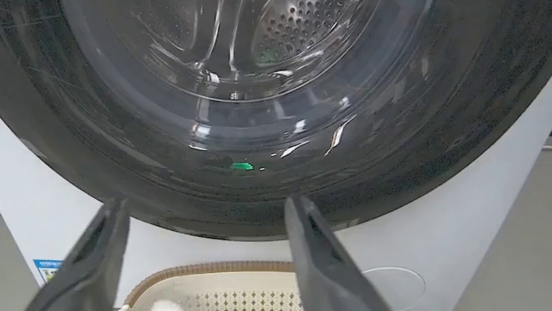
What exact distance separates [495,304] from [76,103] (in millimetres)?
670

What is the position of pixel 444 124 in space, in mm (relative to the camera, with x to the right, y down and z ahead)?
(137, -24, 350)

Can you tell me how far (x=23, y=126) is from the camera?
34.0 cm

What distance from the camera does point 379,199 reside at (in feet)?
1.26

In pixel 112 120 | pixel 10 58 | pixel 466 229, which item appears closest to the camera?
pixel 10 58

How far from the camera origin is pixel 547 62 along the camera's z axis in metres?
0.32

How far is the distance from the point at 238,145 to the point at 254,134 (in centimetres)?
2.0

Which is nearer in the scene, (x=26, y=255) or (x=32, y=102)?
(x=32, y=102)

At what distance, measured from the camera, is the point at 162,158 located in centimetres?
37.8

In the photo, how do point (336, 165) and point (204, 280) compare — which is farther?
point (204, 280)

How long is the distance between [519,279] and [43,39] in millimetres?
771

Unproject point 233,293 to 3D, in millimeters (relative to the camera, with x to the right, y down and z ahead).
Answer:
(-56, 183, 503)

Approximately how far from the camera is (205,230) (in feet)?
1.32

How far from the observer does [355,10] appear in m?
0.38

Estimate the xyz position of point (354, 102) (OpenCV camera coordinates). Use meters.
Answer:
(0.072, -0.049, 0.391)

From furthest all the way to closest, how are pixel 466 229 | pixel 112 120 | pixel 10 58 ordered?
pixel 466 229, pixel 112 120, pixel 10 58

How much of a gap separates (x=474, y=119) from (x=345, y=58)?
0.407 ft

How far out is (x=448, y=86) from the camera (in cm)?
33.7

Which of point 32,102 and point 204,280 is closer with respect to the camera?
point 32,102

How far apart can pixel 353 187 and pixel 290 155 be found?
6.5 cm

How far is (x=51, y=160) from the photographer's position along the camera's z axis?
361mm

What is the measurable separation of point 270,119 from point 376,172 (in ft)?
0.38

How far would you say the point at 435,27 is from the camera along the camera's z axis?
346 mm
